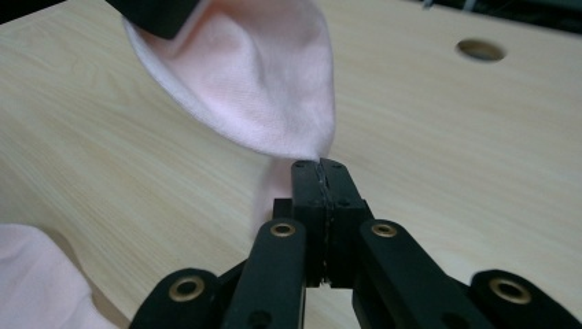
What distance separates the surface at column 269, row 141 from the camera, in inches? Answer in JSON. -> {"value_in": 3.9}
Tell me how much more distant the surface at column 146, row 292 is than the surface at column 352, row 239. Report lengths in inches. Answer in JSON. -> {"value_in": 3.9}
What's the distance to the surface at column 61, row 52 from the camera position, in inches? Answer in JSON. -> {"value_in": 14.1}
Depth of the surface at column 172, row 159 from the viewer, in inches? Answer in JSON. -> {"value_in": 9.5}
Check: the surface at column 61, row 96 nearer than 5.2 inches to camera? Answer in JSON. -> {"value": false}
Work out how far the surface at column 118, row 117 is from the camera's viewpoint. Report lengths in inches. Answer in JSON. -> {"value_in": 10.9}
